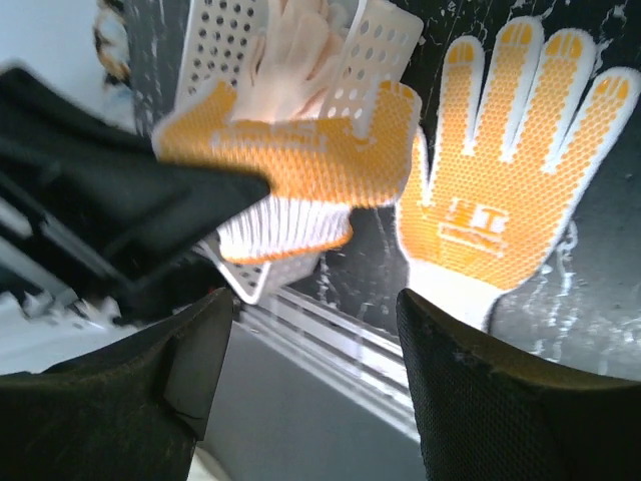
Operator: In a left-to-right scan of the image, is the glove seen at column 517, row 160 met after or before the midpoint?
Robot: after
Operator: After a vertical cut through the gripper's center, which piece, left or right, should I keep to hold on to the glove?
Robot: right
